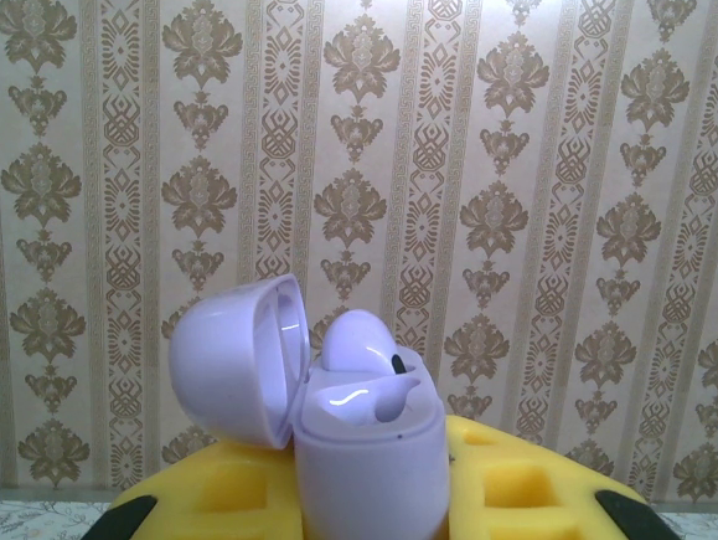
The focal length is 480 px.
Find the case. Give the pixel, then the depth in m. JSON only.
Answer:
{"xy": [368, 473], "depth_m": 0.055}

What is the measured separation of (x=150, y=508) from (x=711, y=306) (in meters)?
0.60

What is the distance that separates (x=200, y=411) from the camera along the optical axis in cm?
6.4

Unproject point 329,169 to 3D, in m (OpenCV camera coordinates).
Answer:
(-0.028, -0.095, 0.454)

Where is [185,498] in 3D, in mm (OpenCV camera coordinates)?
(-23, 30, 64)

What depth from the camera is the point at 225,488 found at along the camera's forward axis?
0.234 feet

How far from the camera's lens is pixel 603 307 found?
49.9cm

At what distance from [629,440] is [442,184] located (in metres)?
0.36

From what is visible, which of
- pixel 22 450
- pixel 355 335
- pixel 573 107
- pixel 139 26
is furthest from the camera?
pixel 22 450

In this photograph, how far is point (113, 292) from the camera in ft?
1.53

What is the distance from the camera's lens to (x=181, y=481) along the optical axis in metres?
0.07

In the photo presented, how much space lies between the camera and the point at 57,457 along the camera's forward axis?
19.71 inches

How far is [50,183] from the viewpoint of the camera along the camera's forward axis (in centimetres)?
44.3

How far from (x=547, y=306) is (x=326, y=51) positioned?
33.0 cm

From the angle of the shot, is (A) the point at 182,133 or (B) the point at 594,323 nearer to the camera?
(A) the point at 182,133

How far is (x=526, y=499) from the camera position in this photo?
0.228 feet

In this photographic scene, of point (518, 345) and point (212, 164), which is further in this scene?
point (518, 345)

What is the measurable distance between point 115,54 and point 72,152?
96 mm
